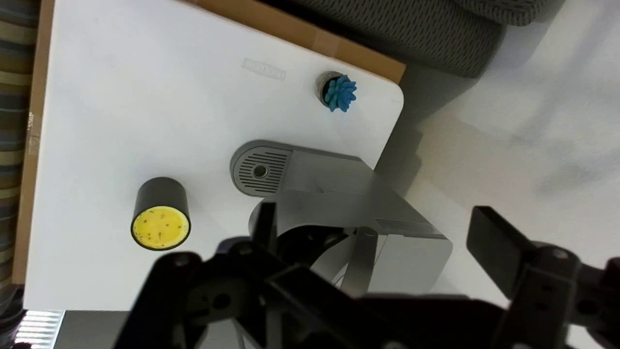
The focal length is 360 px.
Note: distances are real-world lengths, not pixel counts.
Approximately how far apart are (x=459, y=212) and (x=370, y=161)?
0.780 ft

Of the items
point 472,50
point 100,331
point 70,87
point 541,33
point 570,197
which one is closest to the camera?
point 70,87

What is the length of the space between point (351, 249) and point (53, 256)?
0.547 meters

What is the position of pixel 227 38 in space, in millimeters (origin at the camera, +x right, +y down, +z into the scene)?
(-130, -216, 558)

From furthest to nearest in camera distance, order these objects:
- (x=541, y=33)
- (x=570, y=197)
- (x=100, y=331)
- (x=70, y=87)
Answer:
1. (x=100, y=331)
2. (x=541, y=33)
3. (x=570, y=197)
4. (x=70, y=87)

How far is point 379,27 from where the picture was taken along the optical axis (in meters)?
0.694

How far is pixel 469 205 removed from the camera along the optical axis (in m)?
0.774

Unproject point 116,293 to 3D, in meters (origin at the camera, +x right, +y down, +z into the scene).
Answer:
(-0.385, 0.231, 0.703)

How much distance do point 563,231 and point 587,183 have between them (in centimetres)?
8.8

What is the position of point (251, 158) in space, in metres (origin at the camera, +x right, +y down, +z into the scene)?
(-0.106, -0.031, 0.636)

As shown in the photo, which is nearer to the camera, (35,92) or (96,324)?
(35,92)

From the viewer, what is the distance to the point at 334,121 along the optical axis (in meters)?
0.683

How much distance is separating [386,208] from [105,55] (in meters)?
0.471

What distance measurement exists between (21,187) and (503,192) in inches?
34.37

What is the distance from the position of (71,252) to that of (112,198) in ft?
0.428

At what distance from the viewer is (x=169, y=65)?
0.548m

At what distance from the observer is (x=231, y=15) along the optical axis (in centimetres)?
57.4

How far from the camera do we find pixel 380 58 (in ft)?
2.312

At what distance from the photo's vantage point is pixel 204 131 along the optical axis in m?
0.610

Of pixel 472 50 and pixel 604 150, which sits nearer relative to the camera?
pixel 604 150

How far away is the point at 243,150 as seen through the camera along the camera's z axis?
2.079ft

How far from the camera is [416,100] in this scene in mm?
988

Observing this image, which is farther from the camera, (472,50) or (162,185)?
(472,50)
